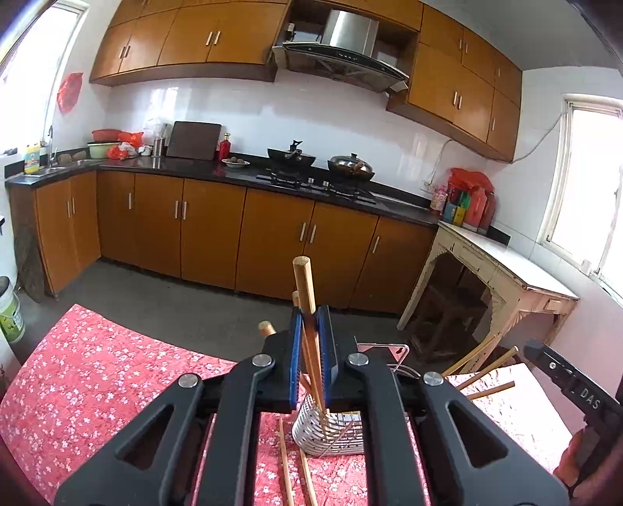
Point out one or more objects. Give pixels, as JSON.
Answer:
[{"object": "wooden chopstick", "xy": [305, 288]}]

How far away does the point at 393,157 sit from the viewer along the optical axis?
5.667 feet

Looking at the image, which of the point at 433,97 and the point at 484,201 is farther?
the point at 484,201

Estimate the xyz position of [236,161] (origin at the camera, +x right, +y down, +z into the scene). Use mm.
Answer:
(-527, -649, 1571)

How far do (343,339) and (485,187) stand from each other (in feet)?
7.094

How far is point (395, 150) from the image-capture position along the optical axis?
1.705m

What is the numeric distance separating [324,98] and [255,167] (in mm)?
737

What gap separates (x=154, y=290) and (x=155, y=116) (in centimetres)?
142.6

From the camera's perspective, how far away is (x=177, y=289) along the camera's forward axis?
1.412 m

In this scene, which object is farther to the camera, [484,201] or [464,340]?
[484,201]

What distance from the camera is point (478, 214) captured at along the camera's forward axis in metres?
1.533

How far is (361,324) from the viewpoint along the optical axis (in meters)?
1.551

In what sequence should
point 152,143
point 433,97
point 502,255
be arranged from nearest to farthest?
1. point 502,255
2. point 433,97
3. point 152,143

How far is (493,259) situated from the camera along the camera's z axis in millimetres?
831

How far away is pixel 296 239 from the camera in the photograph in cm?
136.7

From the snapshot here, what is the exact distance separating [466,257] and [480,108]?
1.222 meters

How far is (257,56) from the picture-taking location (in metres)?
1.071

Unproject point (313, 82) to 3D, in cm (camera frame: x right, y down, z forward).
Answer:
(2.0, -127.4, 147.3)
